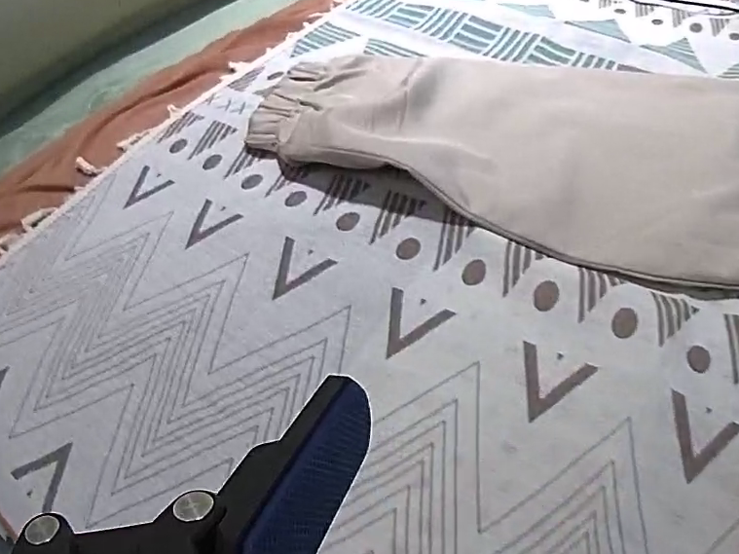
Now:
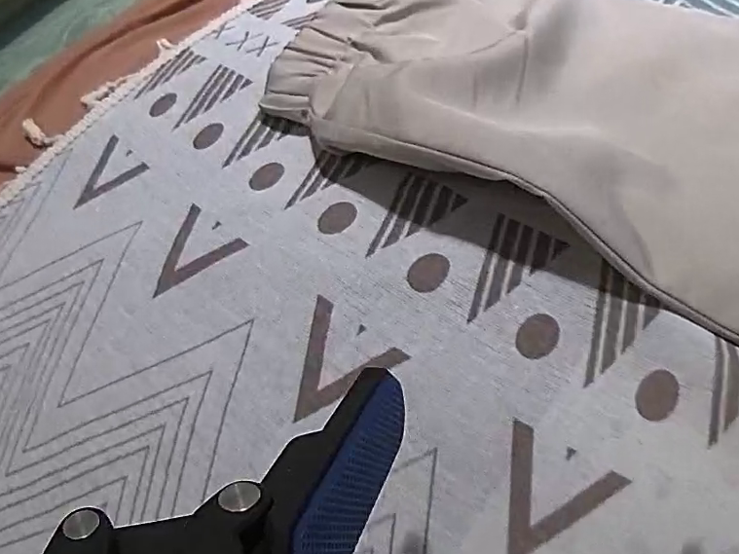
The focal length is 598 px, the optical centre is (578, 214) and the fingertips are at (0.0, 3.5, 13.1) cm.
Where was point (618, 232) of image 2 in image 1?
[454, 191]
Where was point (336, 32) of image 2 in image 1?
[289, 96]
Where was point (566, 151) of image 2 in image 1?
[424, 150]
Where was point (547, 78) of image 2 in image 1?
[419, 114]
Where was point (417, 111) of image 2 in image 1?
[339, 132]
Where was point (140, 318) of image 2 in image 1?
[177, 259]
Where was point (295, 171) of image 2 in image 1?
[269, 178]
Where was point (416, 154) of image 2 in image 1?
[340, 157]
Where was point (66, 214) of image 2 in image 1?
[118, 212]
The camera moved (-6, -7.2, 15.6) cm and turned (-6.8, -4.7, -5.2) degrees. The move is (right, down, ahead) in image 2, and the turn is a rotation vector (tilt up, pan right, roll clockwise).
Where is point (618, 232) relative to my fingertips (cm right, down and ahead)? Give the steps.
Match in image 1: (454, 191)
Lens distortion: small
Corrected for the turn = (454, 191) rotated by (6.8, 4.7, 5.2) degrees = (509, 111)
Disparity in y = 111 - 232 = -121 px
Pixels from centre = 111 - 214 = -103 px
Depth = (focal length * move down - pixels from centre * move ahead) / disparity = (598 * (-7.2) - (-103) * 15.6) / (-121) = (-4305.6 - (-1606.8)) / (-121) = -2698.8 / (-121) = 22.3 cm
Right of the camera = (x - centre x) * depth / focal length = (618 - 578) * 22.3 / 598 = 1.5 cm
Down from the camera = (y - centre y) * depth / focal length = (232 - 214) * 22.3 / 598 = 0.7 cm
From the fingertips = (right, down, depth) - fingertips = (1.5, 0.7, 22.3) - (0.0, 3.5, 13.1) = (1.5, -2.8, 9.2) cm
Would the fingertips close on that exact spot? no
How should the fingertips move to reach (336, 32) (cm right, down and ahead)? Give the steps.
Match in image 1: (289, 96)
Lens distortion: too large to triangulate
Depth ~ 27.4 cm
Right of the camera ~ -12.2 cm
Down from the camera ~ -9.2 cm
From the fingertips = (right, down, depth) - fingertips = (-12.2, -9.2, 27.4) - (0.0, 3.5, 13.1) = (-12.2, -12.7, 14.3) cm
Would the fingertips close on that exact spot? no
